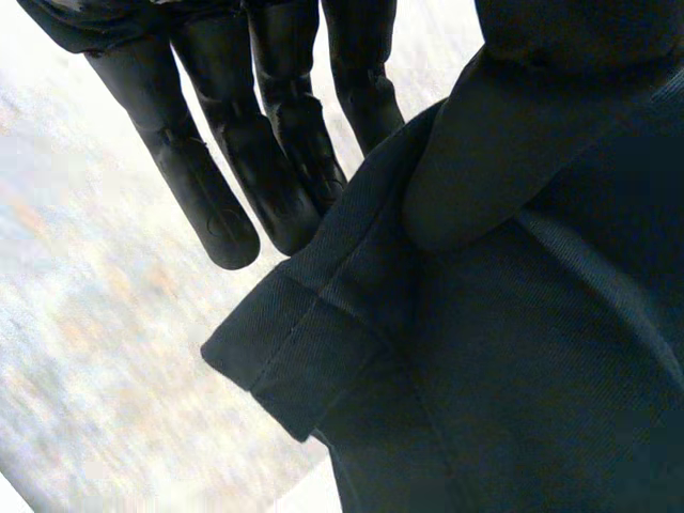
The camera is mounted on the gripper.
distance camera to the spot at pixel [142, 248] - 653 mm
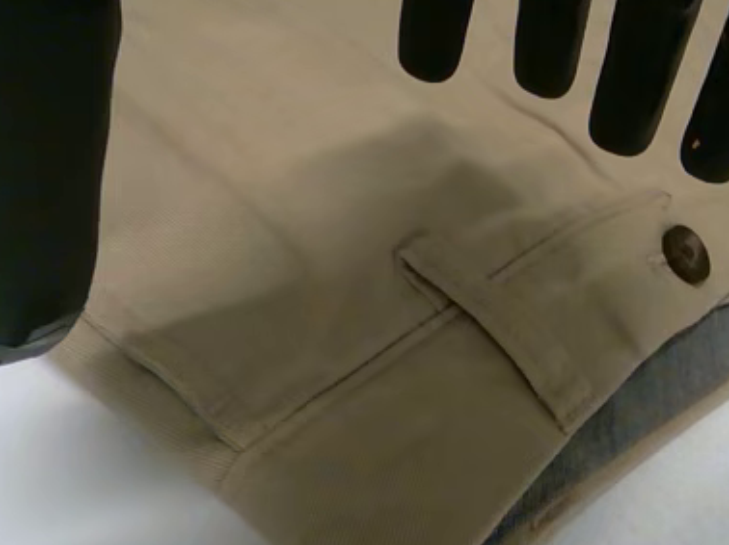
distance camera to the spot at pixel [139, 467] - 142 mm
